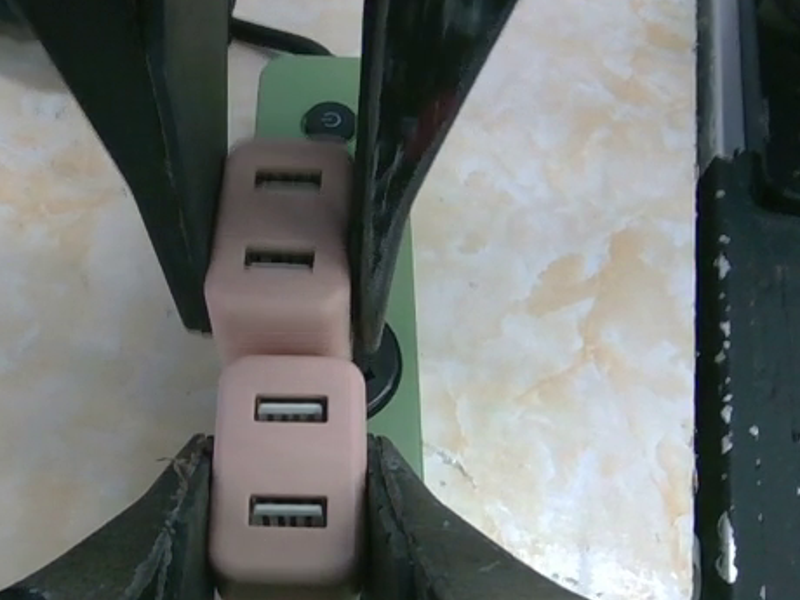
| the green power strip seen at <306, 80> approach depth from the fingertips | 13.5 cm |
